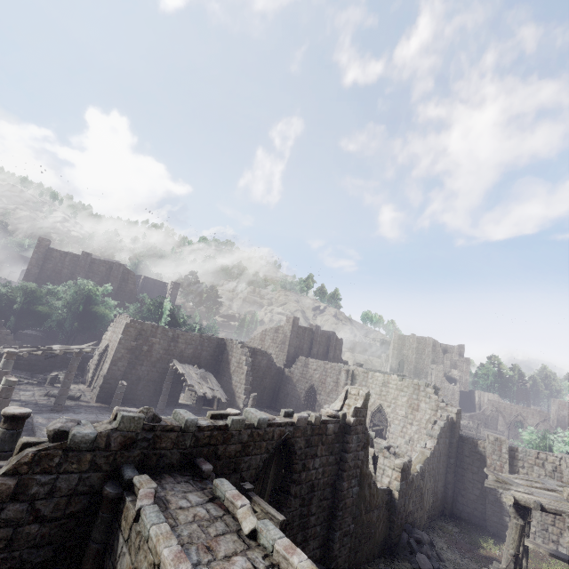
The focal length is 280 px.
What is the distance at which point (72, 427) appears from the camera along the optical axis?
5957 millimetres

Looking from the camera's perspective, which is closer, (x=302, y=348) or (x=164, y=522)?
(x=164, y=522)

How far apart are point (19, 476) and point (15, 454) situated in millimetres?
600

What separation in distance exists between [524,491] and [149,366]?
25952 millimetres

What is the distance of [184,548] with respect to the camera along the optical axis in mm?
4645

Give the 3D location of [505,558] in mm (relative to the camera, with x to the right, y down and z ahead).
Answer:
(8360, 10379, 10766)

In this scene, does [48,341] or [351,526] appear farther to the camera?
[48,341]

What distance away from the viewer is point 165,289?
56.0 meters

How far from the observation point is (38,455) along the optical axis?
5.41 metres

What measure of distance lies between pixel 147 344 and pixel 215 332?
4509 cm

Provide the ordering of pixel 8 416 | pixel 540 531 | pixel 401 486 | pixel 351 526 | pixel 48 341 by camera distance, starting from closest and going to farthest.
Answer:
pixel 8 416
pixel 351 526
pixel 401 486
pixel 540 531
pixel 48 341

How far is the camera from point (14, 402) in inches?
742

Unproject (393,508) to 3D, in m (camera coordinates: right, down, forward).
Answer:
(5.74, 11.79, 15.00)

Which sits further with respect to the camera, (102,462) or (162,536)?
(102,462)

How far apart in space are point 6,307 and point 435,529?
4220cm

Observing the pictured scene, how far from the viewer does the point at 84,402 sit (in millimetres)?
21859

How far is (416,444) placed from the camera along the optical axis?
2377 cm

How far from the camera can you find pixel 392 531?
1472 cm

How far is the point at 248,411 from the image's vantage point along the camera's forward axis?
930 centimetres

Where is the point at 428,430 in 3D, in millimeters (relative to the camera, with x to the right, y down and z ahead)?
(10577, 10707, 20828)

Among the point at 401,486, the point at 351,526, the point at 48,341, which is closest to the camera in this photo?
the point at 351,526

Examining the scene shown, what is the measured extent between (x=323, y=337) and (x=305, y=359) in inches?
374

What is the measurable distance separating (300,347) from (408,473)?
2432 centimetres
